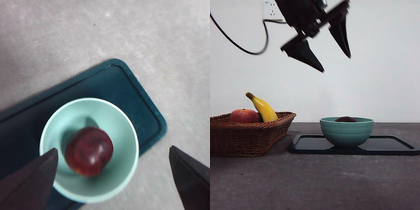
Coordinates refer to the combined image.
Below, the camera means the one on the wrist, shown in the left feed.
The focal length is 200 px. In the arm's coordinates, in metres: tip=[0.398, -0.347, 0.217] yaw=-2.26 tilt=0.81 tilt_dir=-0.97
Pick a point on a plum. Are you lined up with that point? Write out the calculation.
Plum: at (89, 151)
Where the gripper would land, going straight down: (83, 172)
Gap right in the picture ≈ 0.004 m
Gap up in the picture ≈ 0.023 m
Picture right, in the arm's axes = (cos(yaw), sin(yaw)) = (cos(-2.26), sin(-2.26)) = (-0.636, -0.772)
Picture up, in the arm's axes = (-sin(yaw), cos(yaw)) = (0.772, -0.636)
Move = gap right * picture right + gap up * picture up = 0.004 * (-0.636, -0.772) + 0.023 * (0.772, -0.636) = (0.015, -0.018) m
Target = tip + move = (0.398, -0.347) + (0.015, -0.018) = (0.413, -0.365) m
Length of the move = sqrt(0.015^2 + (-0.018)^2) = 0.023 m
Lined up (within 0.02 m)? 0.023 >= 0.02, so no
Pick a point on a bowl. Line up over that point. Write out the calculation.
Bowl: at (130, 130)
Where the gripper would land, going straight down: (83, 172)
Gap right in the picture ≈ 0.060 m
Gap up in the picture ≈ 0.055 m
Picture right, in the arm's axes = (cos(yaw), sin(yaw)) = (cos(-2.26), sin(-2.26)) = (-0.636, -0.772)
Picture up, in the arm's axes = (-sin(yaw), cos(yaw)) = (0.772, -0.636)
Move = gap right * picture right + gap up * picture up = 0.060 * (-0.636, -0.772) + 0.055 * (0.772, -0.636) = (0.004, -0.081) m
Target = tip + move = (0.398, -0.347) + (0.004, -0.081) = (0.402, -0.428) m
Length of the move = sqrt(0.004^2 + (-0.081)^2) = 0.081 m
Lined up to begin with (within 0.02 m)? 0.081 >= 0.02, so no
